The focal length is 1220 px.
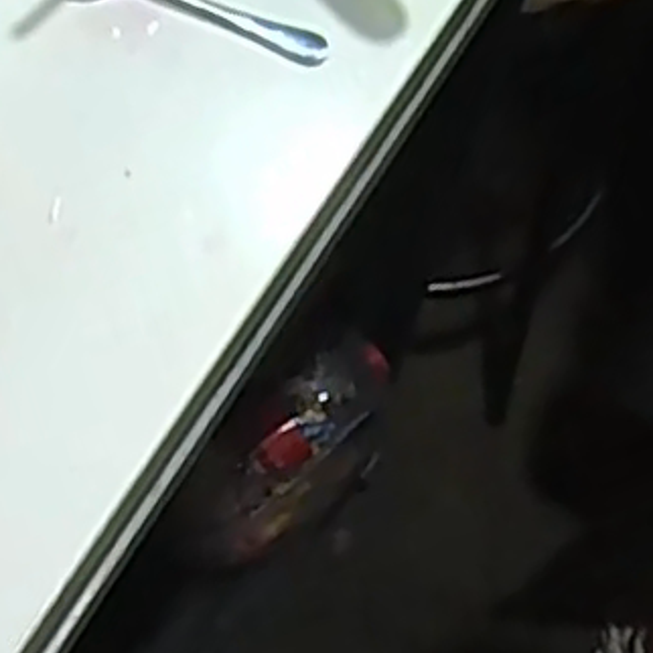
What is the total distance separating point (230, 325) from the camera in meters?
0.496

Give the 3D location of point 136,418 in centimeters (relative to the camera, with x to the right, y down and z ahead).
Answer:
(-7.6, 3.7, 48.3)

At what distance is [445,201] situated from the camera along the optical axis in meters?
1.179

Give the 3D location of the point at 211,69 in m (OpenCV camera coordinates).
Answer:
(-0.050, -0.112, 0.539)

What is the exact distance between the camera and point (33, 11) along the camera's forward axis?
0.544 meters

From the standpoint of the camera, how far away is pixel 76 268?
0.507m

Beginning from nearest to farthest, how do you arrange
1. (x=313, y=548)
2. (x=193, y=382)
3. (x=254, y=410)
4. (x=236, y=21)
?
(x=193, y=382), (x=236, y=21), (x=254, y=410), (x=313, y=548)

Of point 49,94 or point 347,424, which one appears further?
point 347,424

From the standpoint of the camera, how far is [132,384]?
0.488m

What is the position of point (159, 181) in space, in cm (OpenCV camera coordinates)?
(-7.1, -6.1, 52.0)

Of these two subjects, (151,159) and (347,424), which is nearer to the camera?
(151,159)

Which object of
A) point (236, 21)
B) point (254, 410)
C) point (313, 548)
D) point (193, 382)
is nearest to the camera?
point (193, 382)

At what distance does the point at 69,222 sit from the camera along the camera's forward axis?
51.4 cm

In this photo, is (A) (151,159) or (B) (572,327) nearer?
(A) (151,159)

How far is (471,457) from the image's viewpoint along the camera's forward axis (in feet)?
4.859

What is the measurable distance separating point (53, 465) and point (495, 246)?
2.700 feet

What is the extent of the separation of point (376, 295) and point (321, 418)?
0.419 feet

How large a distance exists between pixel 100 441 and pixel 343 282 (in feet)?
2.106

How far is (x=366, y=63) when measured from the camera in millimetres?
543

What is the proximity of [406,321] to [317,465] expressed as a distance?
0.178 m

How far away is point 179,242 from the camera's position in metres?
0.511

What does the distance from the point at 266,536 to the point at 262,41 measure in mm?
620

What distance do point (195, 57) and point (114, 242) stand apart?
93mm
